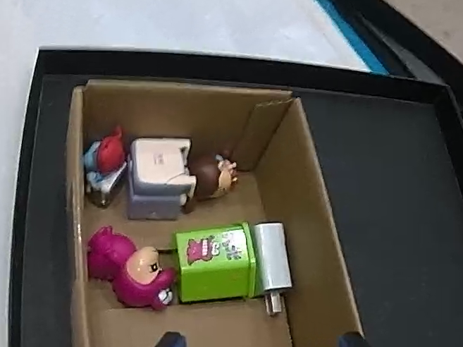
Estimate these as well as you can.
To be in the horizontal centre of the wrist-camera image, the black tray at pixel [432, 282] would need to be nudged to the left.
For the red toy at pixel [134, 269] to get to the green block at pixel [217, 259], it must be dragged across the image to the right.
